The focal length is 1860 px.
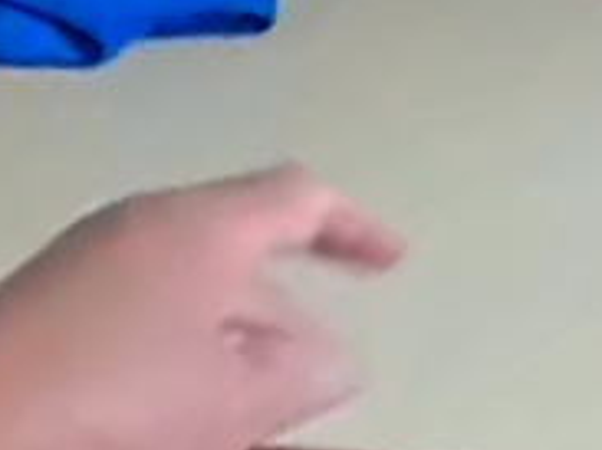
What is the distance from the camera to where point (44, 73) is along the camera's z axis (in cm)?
84.9

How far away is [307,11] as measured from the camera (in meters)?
0.874

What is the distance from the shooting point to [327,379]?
1.425ft

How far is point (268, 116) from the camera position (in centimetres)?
83.2

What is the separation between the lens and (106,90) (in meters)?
0.844

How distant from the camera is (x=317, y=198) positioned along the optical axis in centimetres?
44.1
